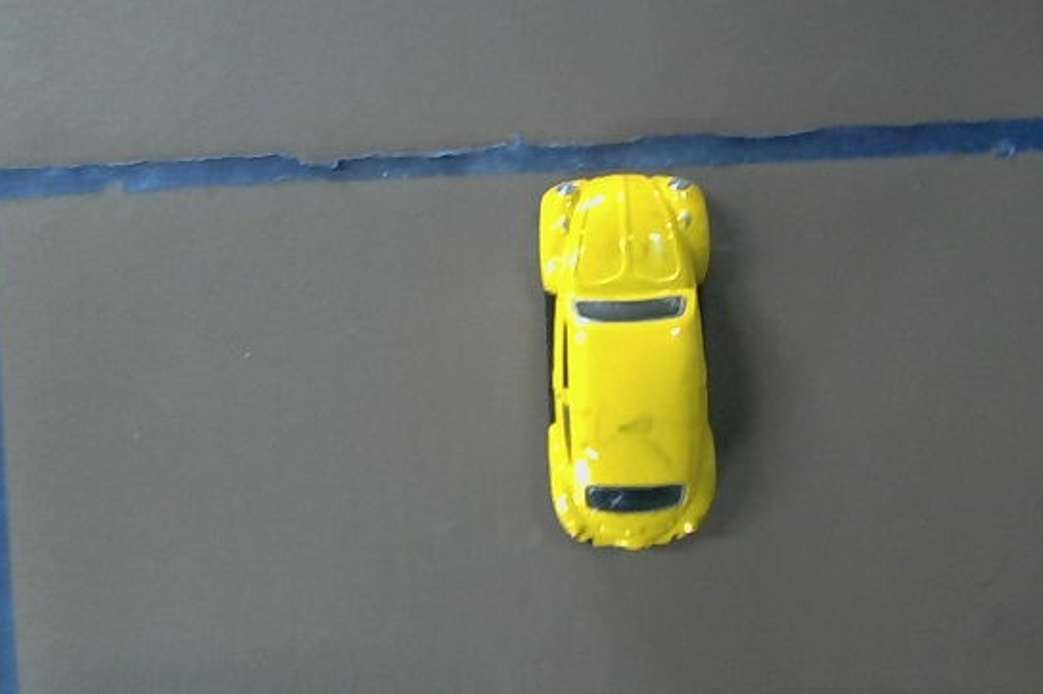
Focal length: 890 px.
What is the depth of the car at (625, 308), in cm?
25.2
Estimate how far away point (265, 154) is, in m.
0.27
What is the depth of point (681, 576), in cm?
27.0
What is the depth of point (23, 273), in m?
0.28
